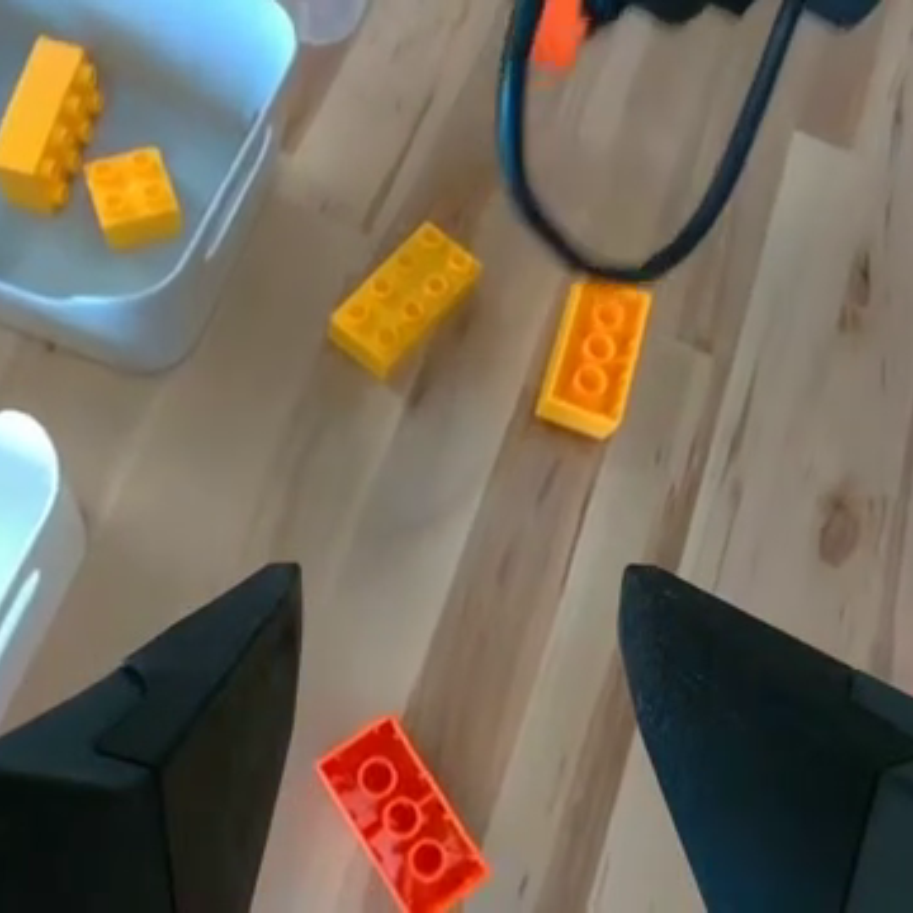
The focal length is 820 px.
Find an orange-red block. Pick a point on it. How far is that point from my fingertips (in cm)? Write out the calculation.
Where the fingertips would meet: pixel (476, 608), depth ~ 11.0 cm
Orange-red block: pixel (399, 812), depth ~ 28.0 cm
Ahead = object depth - fingertip depth = 28.0 - 11.0 = 17.0 cm
Right of the fingertips ~ -1.0 cm
Down from the fingertips ~ 10.0 cm
Straight-line distance = sqrt(ahead**2 + right**2 + down**2) = sqrt(17.0**2 + (-1.0)**2 + 10.0**2) = 19.7 cm
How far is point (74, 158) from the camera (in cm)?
34.6
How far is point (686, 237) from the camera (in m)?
0.388
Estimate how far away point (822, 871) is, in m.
0.067
